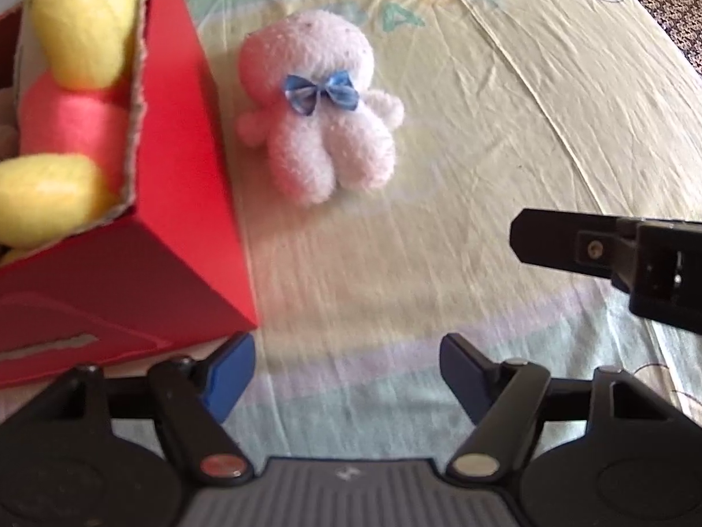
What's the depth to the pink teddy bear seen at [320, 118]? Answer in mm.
About 227 mm from the camera.
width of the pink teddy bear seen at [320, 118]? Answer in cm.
Best guess: 8.4 cm.
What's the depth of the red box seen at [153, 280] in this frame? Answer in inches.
5.5 in from the camera.
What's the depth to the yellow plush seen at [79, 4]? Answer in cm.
About 11.2 cm from the camera.
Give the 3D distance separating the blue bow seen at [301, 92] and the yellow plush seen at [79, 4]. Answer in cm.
I'd say 13.2 cm.
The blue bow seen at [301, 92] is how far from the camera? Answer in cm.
22.6 cm.
